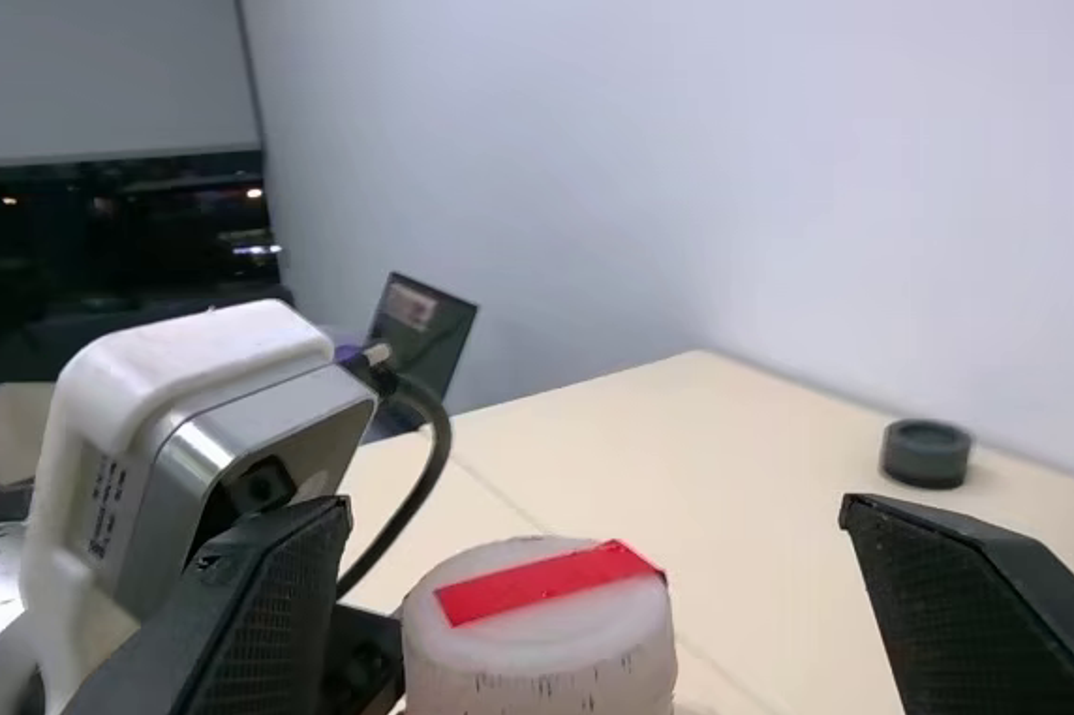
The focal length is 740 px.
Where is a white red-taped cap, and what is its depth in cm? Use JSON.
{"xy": [541, 697], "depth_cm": 9.2}
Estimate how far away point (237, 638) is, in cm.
6.7
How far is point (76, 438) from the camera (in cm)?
11.2
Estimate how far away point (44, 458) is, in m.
0.12
